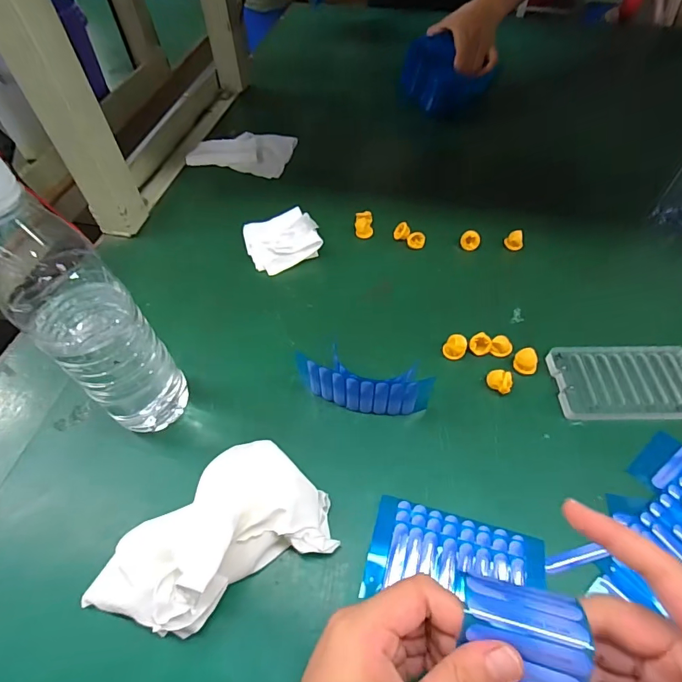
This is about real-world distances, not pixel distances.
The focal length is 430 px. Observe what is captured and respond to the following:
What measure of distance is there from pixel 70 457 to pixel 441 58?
0.71m

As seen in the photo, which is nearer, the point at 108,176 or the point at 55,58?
the point at 55,58

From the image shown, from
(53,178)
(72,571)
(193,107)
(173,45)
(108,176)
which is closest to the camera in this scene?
(72,571)

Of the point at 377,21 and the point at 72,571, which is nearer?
the point at 72,571

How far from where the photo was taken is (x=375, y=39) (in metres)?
0.92

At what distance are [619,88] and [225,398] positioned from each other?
151.9cm

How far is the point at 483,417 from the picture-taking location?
1.206 ft

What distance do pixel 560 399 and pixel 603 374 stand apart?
0.153ft

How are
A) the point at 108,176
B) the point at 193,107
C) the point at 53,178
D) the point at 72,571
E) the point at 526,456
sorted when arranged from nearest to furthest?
1. the point at 72,571
2. the point at 526,456
3. the point at 108,176
4. the point at 53,178
5. the point at 193,107

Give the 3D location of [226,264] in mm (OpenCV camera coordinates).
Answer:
(-130, -87, 486)

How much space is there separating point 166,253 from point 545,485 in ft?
1.49

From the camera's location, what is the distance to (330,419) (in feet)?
1.21

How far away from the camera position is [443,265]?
0.48m

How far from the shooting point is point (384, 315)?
0.44 metres

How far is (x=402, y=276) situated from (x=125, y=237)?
1.101 ft

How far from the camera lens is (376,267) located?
0.48 meters

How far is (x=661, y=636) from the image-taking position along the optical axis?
0.609 feet

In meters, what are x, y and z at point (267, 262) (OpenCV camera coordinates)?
(-0.082, -0.087, 0.472)

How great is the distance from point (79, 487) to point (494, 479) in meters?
0.33

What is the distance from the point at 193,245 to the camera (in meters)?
0.51

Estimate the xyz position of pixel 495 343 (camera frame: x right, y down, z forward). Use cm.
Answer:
(14.5, 0.2, 40.0)

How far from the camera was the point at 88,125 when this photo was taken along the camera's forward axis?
41.0cm

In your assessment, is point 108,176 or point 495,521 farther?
point 108,176
